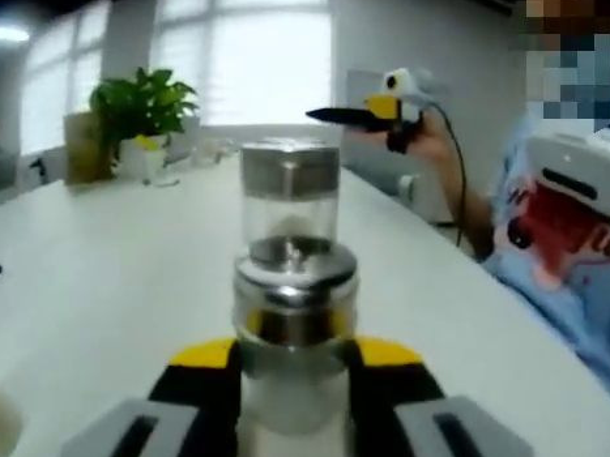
Prompt: i need the depth for point (217, 98)
Measure in cm. Return JSON.
Response: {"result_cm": 212.1}

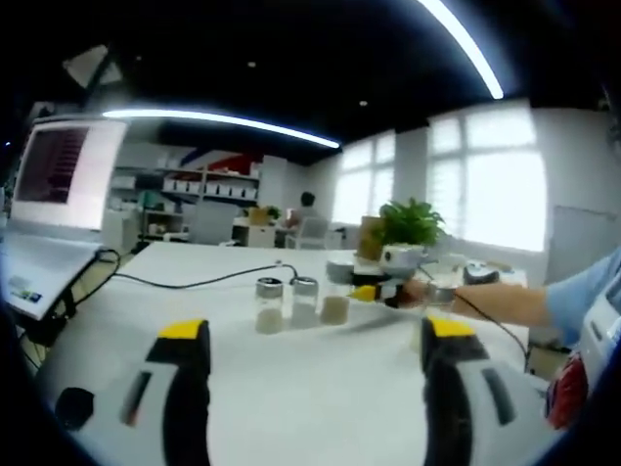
Prompt: i need the depth for point (421, 169)
Measure in cm. Return JSON.
Response: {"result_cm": 258.8}

